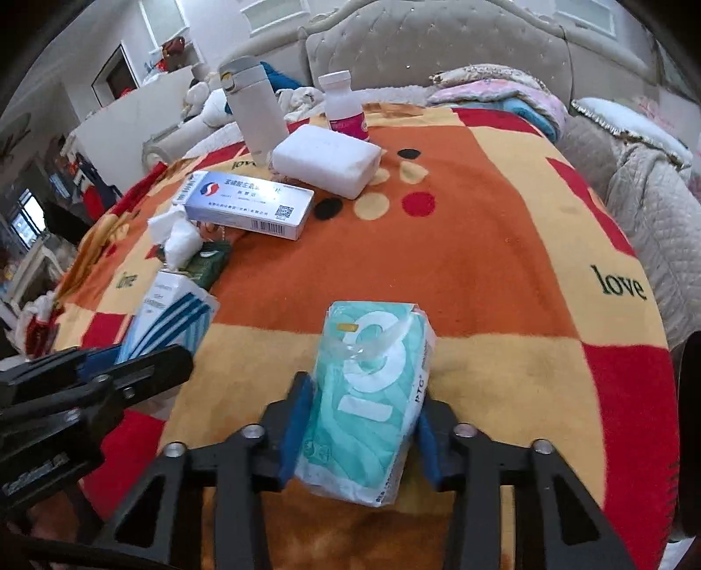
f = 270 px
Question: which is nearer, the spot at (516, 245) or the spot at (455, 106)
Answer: the spot at (516, 245)

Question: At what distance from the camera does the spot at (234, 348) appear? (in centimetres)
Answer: 16.1 cm

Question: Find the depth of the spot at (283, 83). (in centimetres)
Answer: 113.3 cm

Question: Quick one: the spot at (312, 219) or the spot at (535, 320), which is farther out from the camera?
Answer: the spot at (312, 219)

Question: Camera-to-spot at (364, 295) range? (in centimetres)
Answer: 16.0 cm

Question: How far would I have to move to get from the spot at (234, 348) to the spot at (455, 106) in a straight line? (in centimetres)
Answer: 93.8 cm

